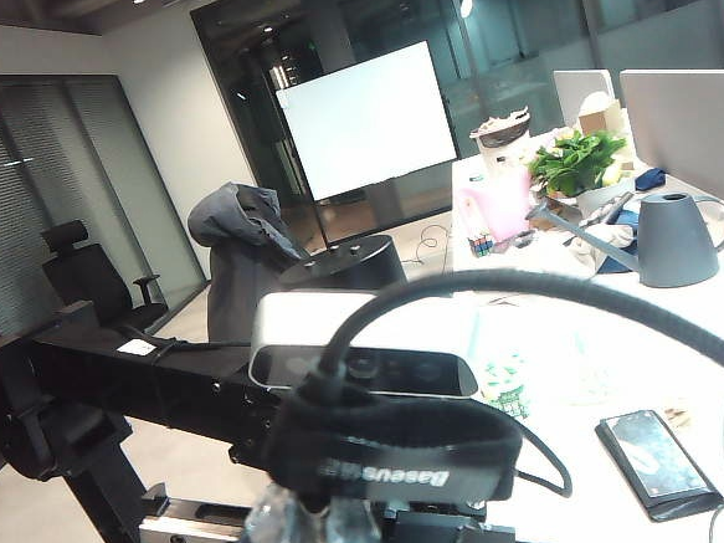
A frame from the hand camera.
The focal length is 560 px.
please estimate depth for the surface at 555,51 506 centimeters.
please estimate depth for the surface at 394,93 427 centimeters.
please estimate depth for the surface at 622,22 483 centimeters.
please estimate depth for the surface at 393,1 518 centimeters.
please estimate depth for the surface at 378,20 524 centimeters.
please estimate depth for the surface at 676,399 80 centimeters.
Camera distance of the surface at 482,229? 177 centimeters from the camera.
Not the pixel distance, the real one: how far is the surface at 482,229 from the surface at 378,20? They're about 412 centimeters apart.
